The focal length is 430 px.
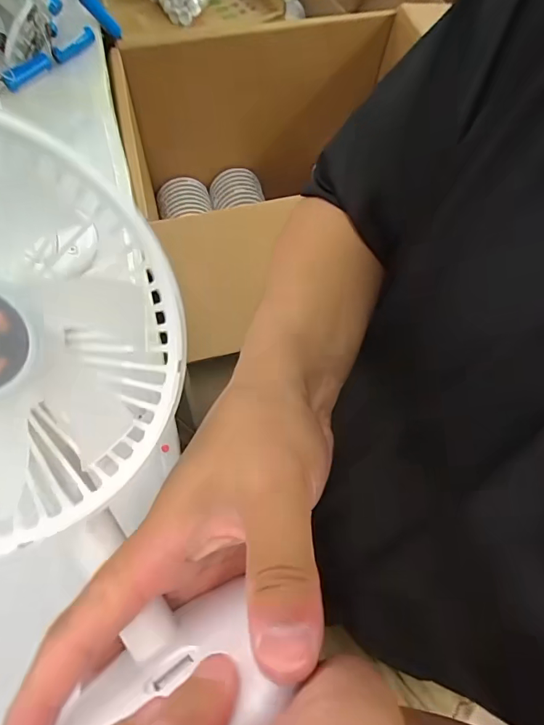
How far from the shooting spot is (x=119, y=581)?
139 millimetres

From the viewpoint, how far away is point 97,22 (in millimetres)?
654

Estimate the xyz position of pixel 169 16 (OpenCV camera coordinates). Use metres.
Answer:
(-0.196, -0.651, 0.854)

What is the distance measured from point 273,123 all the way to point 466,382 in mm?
797

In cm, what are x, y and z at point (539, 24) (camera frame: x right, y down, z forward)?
(10.0, -12.6, 17.5)

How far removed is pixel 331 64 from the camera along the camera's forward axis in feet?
2.58

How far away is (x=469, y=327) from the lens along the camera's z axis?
0.678 ft

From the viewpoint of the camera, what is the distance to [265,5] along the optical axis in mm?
881

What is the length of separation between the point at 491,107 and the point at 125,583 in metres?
0.24

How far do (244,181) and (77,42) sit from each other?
1.258 ft

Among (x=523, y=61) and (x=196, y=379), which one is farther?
(x=196, y=379)

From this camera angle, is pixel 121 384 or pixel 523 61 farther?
pixel 523 61

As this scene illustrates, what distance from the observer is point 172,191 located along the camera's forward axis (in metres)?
0.91

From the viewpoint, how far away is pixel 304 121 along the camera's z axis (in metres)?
0.87

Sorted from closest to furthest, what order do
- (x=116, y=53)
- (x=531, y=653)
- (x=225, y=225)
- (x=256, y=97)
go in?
1. (x=531, y=653)
2. (x=225, y=225)
3. (x=116, y=53)
4. (x=256, y=97)

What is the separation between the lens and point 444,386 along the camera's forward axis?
8.67 inches

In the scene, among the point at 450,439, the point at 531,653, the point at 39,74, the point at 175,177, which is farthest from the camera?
the point at 175,177

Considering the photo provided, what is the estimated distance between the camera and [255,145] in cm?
88.7

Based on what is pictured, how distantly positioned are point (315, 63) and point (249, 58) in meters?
0.12

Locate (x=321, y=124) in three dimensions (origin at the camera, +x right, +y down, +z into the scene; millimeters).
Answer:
(94, -462, 879)

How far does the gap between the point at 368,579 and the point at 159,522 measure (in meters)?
0.22

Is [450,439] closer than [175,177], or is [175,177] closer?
[450,439]

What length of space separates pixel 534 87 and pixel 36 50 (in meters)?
0.66
